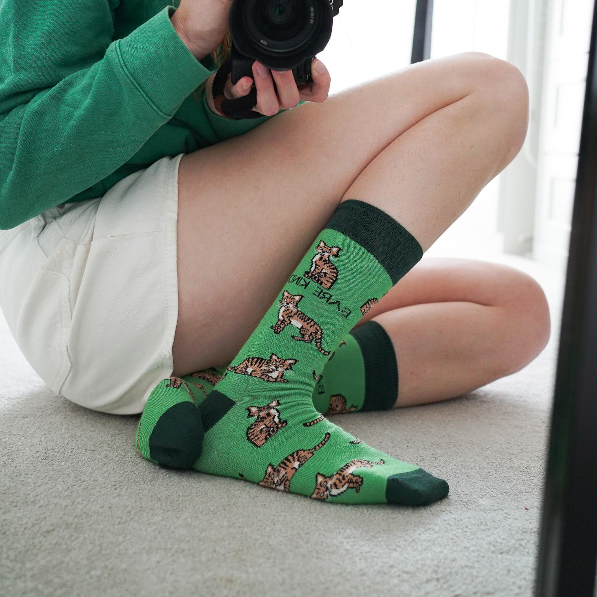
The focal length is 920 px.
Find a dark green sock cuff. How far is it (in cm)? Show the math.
Pixel: (378, 236)
Edges: (338, 206), (415, 263)
Size in pixels = √((415 − 338)² + (263 − 206)²) = 96 px
Actual size ≈ 9.0 cm
Depth = focal length × actual size ÷ size in pixels = 920 × 9.0 ÷ 96 = 86.2 cm
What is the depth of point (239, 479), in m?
0.86
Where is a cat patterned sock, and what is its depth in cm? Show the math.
Pixel: (293, 364)
Edges: (286, 490), (352, 199)
Size in pixels = √((352 − 286)² + (490 − 199)²) = 298 px
Actual size ≈ 27.7 cm
Depth = focal length × actual size ÷ size in pixels = 920 × 27.7 ÷ 298 = 85.5 cm
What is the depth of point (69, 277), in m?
0.88
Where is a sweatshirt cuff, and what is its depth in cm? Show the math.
Pixel: (160, 63)
Edges: (144, 23), (178, 106)
Size in pixels = √((178 − 144)² + (106 − 23)²) = 90 px
Actual size ≈ 7.8 cm
Depth = focal length × actual size ÷ size in pixels = 920 × 7.8 ÷ 90 = 79.7 cm
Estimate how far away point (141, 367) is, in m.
0.90
